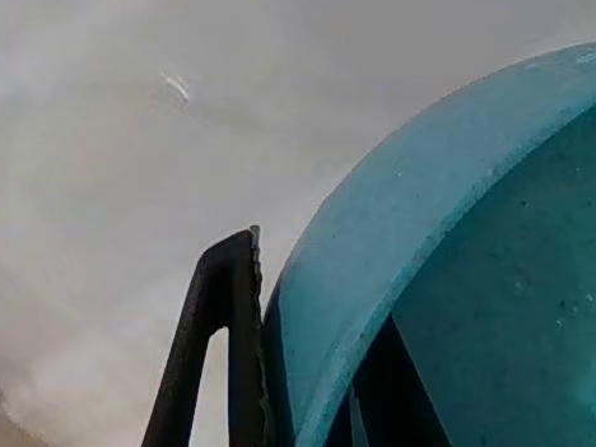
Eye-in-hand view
> Camera-to-pixel <441, 19> range? (in millimeters) Roughly is fine.
I'd say 320 mm.
> Camera-to-pixel <550, 344> range? (in millimeters) Roughly is fine.
I'd say 153 mm.
> Camera-to-pixel <194, 12> range? (in millimeters) Roughly is fine.
I'd say 303 mm.
> Camera-to-pixel <73, 271> range? (in millimeters) Roughly is fine.
I'd say 364 mm.
> Camera-to-pixel <415, 191> range? (in millimeters) Roughly is fine.
I'd say 96 mm.
